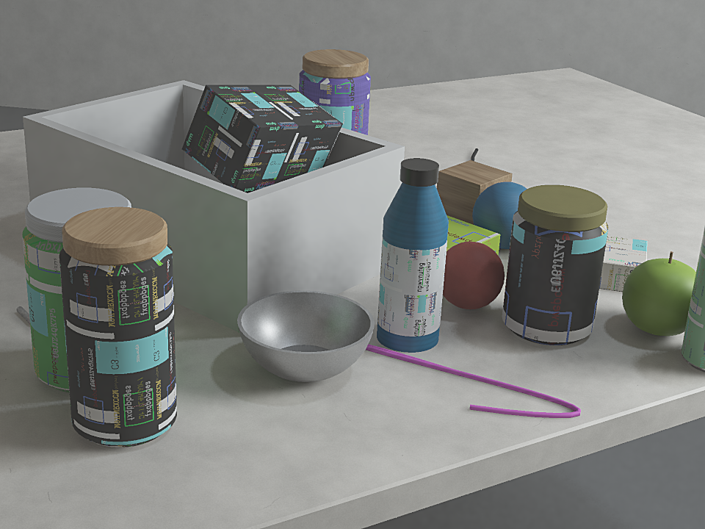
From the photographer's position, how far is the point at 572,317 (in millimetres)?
899

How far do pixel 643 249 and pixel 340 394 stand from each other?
37.2 centimetres

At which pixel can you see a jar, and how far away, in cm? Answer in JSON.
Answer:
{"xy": [555, 264], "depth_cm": 87.8}

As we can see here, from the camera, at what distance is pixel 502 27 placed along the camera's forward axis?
3.461 meters

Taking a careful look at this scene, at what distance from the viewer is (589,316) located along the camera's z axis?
91.0cm

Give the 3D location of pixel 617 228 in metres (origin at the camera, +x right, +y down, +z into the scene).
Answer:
(0.280, -0.038, 1.157)

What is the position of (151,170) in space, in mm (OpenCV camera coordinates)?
(-170, -79, 925)

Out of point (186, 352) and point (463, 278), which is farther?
point (463, 278)

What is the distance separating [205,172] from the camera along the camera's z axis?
1172 millimetres

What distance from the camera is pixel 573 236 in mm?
870

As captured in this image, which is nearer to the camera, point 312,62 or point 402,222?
point 402,222

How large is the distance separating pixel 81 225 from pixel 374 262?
0.361 meters

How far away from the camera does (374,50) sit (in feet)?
11.646

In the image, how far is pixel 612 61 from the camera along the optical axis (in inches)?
136.01

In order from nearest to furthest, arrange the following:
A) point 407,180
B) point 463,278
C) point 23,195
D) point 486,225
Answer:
point 407,180, point 463,278, point 486,225, point 23,195

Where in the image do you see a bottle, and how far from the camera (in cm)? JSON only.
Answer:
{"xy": [413, 261], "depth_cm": 85.9}

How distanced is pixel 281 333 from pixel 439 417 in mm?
157

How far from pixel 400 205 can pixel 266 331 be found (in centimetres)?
14.9

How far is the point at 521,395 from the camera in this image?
838 mm
